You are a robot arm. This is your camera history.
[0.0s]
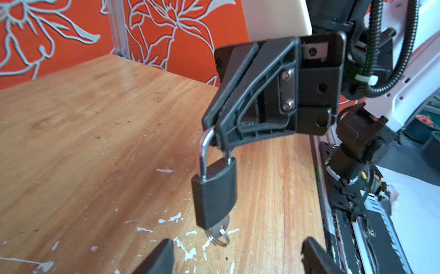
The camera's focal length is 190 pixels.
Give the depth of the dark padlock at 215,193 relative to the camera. Roughly 95mm.
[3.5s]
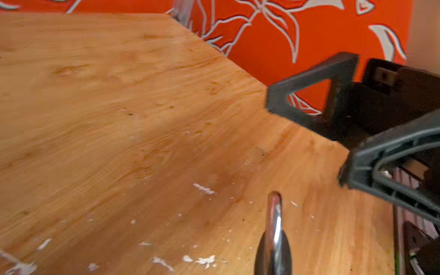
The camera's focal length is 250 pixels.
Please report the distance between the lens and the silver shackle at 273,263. Roughly 75mm.
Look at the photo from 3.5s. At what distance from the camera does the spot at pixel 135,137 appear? Roughly 367mm.
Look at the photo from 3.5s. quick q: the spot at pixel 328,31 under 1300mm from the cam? Yes.
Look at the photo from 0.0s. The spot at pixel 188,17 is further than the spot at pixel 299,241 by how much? Roughly 352mm.
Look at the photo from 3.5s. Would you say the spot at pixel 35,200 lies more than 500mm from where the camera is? No.
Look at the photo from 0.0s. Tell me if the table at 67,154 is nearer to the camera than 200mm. No.
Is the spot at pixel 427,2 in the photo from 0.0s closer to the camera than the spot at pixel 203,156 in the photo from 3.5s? Yes.
